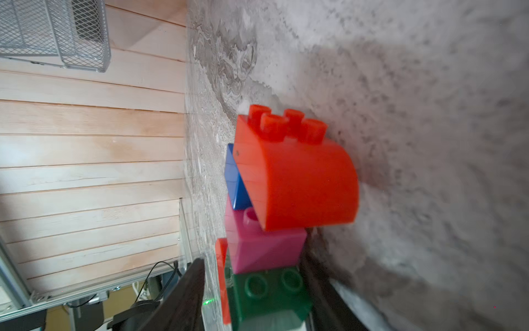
Input: Looking at this frame, how far are the fingertips from the curved red brick near (298, 184)? Don't use digits.
Output: Six centimetres
Input: How far would the fingers have to move in a straight line to touch the pink brick near (266, 251)? Don't use digits.
Output: Three centimetres
Input: Check whether the dark green brick near (268, 295) sits less than 5 centimetres away from the jaw tips.
Output: Yes
